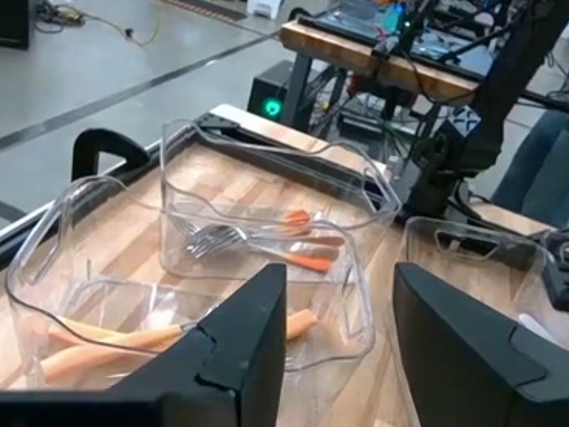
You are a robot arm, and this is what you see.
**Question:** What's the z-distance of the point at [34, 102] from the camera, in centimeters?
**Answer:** It's 262.5 cm away.

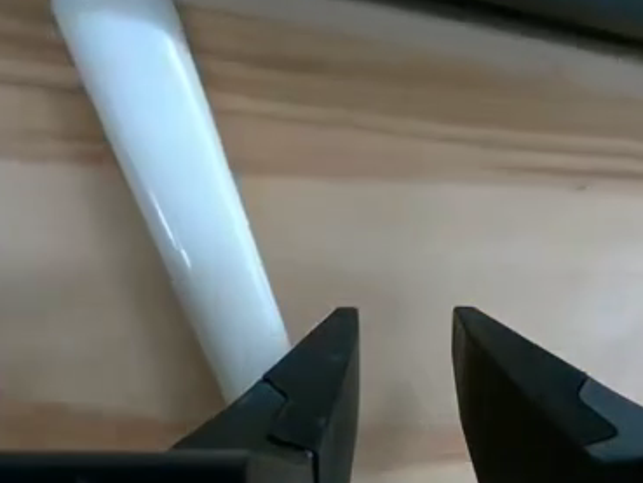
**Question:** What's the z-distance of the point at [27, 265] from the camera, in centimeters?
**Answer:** It's 9.2 cm away.

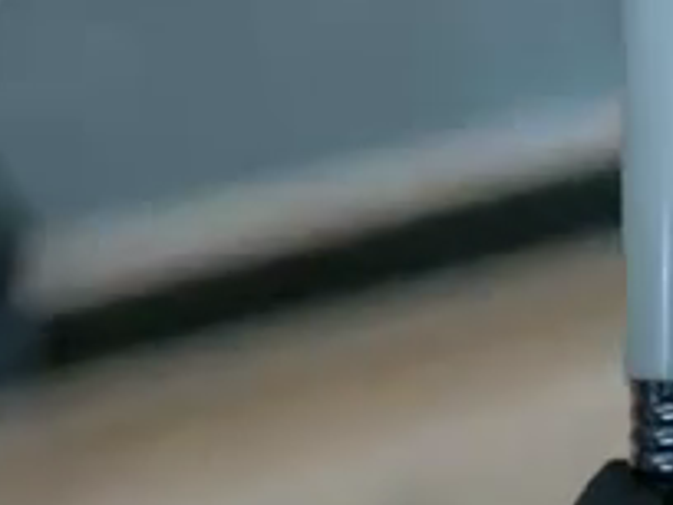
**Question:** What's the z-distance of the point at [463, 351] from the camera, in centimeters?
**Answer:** It's 28.9 cm away.

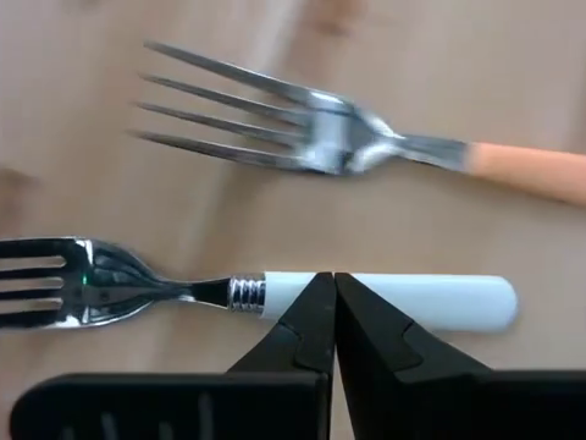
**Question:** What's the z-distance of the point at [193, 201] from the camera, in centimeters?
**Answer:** It's 11.0 cm away.

